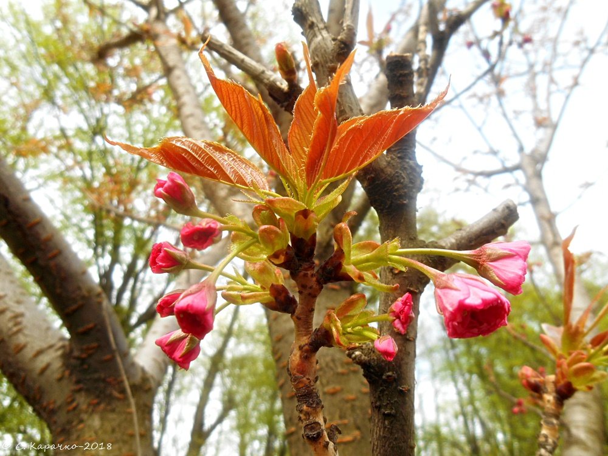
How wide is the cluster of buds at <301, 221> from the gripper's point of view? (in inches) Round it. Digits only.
5

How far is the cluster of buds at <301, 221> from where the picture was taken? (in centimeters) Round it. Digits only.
15

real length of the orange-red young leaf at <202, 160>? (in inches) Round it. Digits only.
2

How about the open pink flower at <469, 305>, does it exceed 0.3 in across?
Yes

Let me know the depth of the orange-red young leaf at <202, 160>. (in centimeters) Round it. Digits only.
15

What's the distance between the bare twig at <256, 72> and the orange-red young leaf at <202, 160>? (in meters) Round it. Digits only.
0.09

